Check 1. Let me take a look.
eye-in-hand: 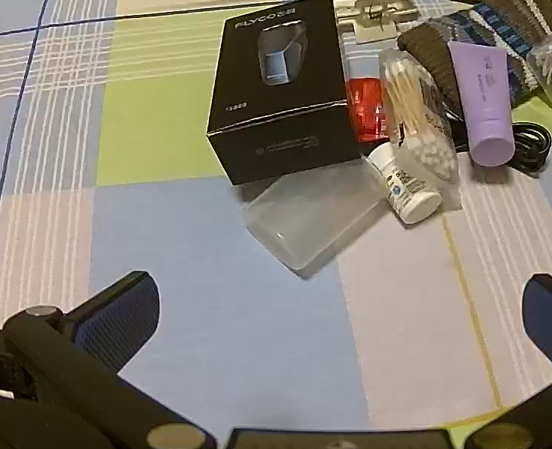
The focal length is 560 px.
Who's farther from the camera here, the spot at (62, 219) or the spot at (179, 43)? the spot at (179, 43)
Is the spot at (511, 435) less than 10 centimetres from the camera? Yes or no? yes
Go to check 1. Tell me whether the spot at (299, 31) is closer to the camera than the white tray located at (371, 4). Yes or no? yes
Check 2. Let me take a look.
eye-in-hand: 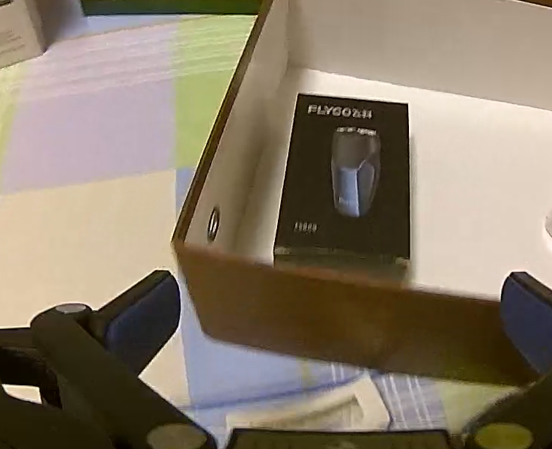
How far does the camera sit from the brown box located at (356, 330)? roughly 27.2 centimetres
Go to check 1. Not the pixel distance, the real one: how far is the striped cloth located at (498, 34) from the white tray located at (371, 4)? roughly 10.3 centimetres
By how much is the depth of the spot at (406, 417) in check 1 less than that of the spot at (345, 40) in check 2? 14.1 centimetres
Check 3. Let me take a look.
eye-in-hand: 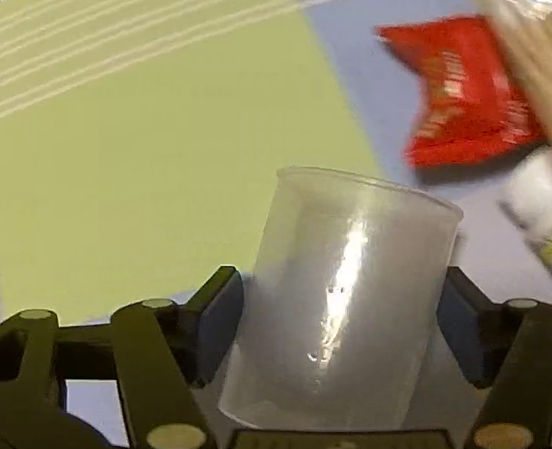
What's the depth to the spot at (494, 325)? roughly 10.8 centimetres
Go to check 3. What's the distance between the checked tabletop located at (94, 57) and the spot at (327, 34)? roughly 9.9 centimetres
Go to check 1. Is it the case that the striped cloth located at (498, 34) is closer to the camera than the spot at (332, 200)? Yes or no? no
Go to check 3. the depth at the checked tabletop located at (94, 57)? roughly 22.1 centimetres
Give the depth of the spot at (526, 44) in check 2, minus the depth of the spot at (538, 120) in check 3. 22.8 centimetres
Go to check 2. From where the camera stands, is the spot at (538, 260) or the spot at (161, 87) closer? the spot at (538, 260)
